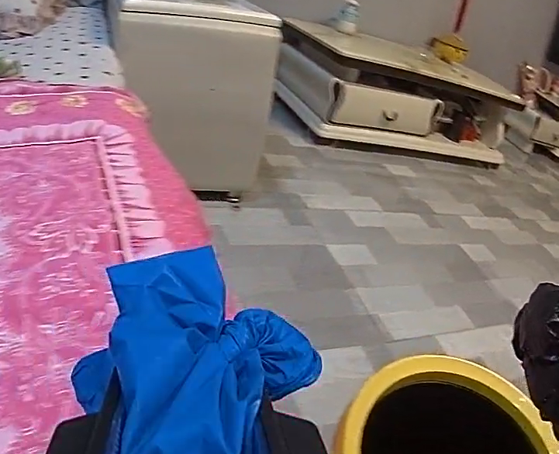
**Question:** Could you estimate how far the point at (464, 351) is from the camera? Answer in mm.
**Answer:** about 1228 mm

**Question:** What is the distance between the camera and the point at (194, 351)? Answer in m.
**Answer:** about 0.115 m

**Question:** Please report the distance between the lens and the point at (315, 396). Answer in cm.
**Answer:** about 97.6 cm

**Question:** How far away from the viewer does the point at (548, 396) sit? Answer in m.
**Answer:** about 0.180 m

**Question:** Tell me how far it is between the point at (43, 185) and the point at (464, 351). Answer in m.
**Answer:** about 1.151 m

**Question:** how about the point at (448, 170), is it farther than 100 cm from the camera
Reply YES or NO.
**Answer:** YES

